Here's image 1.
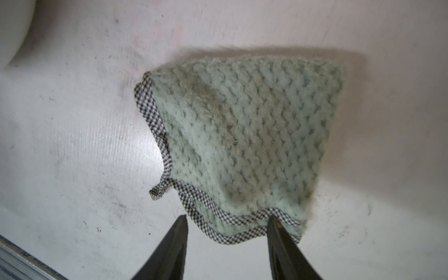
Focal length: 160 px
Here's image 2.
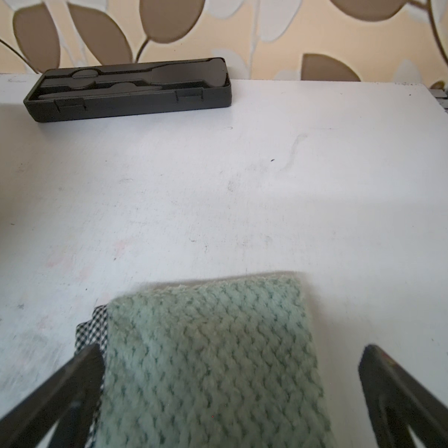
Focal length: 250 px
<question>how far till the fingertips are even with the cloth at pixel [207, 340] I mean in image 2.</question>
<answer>1.4 in.</answer>
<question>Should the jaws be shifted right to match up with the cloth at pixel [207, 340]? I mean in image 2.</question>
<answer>No.</answer>
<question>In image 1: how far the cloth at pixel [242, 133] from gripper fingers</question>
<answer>2.2 in.</answer>
